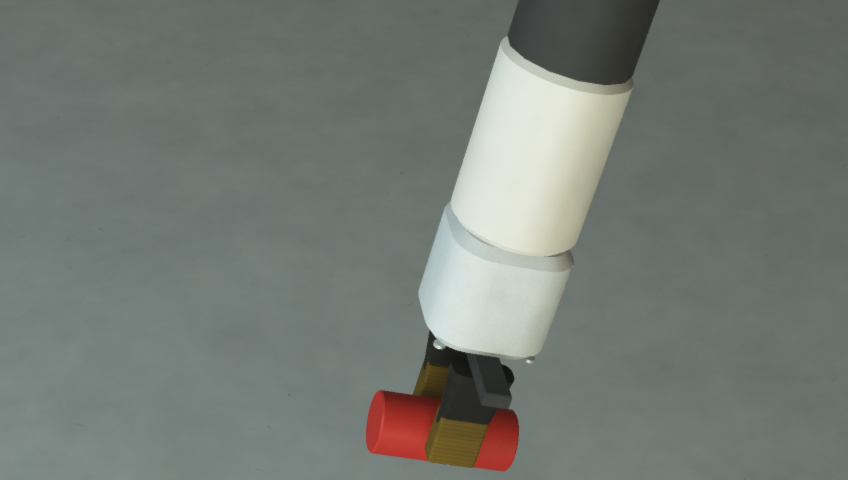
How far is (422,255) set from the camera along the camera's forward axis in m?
1.180

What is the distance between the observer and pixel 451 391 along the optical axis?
2.053 ft

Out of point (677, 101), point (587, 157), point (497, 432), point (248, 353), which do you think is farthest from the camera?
point (677, 101)

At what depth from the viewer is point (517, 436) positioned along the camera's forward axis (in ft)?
2.171

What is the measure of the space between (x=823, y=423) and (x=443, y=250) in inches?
19.67

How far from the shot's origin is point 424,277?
0.639 meters

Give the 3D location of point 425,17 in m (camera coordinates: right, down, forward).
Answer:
(0.001, -0.210, 1.518)

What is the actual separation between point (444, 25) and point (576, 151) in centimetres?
94.0

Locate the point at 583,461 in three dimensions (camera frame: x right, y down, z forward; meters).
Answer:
(0.099, 0.137, 0.996)

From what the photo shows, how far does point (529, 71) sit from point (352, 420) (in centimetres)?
48.8

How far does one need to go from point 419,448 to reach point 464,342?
2.39 inches

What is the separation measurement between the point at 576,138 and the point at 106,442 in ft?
1.672

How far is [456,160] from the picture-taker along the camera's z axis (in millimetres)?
1297

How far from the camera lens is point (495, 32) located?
4.912 ft

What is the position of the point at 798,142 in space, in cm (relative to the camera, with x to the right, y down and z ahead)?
(31.3, -8.1, 134.5)

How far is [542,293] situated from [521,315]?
0.012 meters

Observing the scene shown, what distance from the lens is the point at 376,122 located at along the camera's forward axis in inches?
52.93

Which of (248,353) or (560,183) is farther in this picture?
(248,353)

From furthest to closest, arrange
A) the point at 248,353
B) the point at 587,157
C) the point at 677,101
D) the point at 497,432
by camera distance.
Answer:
the point at 677,101 → the point at 248,353 → the point at 497,432 → the point at 587,157

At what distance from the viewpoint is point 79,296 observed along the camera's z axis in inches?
44.08

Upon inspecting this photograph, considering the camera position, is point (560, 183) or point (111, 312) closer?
point (560, 183)

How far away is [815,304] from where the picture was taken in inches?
45.20

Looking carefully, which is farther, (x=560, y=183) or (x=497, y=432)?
(x=497, y=432)
